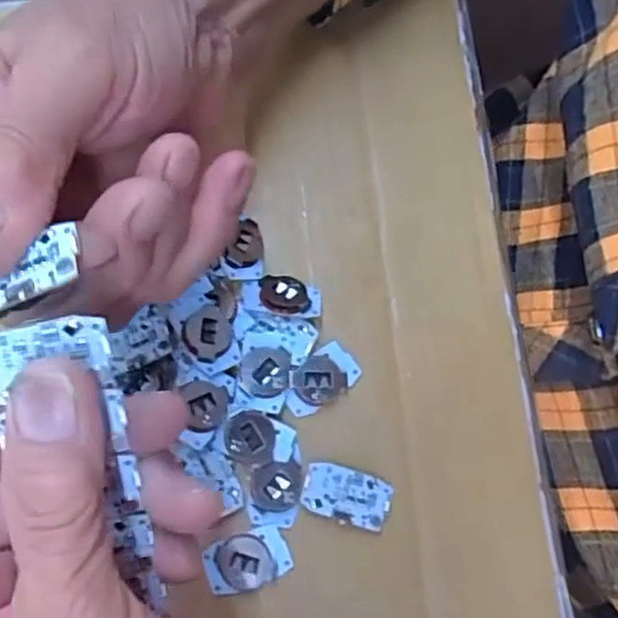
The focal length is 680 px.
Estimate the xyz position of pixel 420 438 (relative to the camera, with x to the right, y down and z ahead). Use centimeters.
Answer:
(4.9, 6.1, 32.2)

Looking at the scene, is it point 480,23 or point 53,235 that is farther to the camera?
point 480,23

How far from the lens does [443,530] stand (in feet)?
1.014

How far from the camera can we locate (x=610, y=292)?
0.776 feet

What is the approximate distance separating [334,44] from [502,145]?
0.300 feet

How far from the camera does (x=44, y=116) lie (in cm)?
15.4

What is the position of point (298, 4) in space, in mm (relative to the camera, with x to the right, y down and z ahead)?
(-6, -111, 257)

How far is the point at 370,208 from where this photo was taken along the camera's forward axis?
0.284 m

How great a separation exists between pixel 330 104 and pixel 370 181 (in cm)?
3.6

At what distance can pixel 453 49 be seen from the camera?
309mm

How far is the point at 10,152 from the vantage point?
0.150m

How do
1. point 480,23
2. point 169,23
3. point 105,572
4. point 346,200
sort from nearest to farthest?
point 105,572
point 169,23
point 346,200
point 480,23

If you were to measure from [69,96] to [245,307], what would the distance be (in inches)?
4.42

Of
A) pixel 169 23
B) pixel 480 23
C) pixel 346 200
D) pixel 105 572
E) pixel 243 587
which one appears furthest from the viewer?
pixel 480 23

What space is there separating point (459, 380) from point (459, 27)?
155 mm

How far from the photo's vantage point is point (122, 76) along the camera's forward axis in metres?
0.169

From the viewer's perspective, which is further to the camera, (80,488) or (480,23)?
(480,23)

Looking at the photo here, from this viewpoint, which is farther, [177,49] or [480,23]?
[480,23]

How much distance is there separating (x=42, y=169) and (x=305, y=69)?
0.530 feet

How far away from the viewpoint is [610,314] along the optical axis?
23.8 cm

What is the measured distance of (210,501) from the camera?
15.9 centimetres

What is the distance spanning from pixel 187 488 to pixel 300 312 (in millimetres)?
106

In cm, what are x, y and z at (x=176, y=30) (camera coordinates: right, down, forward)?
(-3.8, -7.7, 18.8)
